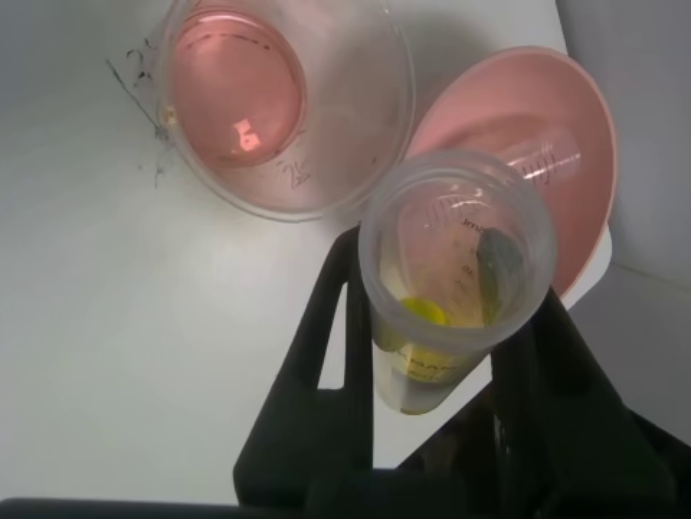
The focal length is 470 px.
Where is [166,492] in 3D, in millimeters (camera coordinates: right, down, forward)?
(-106, 138, 285)

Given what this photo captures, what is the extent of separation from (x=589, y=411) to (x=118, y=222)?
0.220 metres

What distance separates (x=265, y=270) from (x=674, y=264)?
12.76 inches

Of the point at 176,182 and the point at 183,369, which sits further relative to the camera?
the point at 183,369

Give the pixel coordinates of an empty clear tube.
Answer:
(543, 152)

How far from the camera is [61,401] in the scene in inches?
9.64

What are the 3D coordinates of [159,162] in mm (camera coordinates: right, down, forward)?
(-87, -46, 230)

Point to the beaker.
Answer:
[291, 100]

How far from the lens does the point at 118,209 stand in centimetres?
22.9

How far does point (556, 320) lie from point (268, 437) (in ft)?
0.186

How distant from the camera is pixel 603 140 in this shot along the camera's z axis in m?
0.251

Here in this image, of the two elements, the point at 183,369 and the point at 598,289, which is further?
the point at 598,289

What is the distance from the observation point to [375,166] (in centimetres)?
27.5

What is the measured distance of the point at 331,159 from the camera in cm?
26.3

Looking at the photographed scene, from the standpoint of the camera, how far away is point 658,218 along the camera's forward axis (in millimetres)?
340

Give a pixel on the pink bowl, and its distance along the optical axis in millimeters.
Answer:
(580, 100), 242 millimeters

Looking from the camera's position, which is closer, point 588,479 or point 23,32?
point 588,479

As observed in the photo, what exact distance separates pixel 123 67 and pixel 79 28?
20 millimetres

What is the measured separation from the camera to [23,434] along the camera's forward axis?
243mm

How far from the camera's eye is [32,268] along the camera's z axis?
0.222 metres
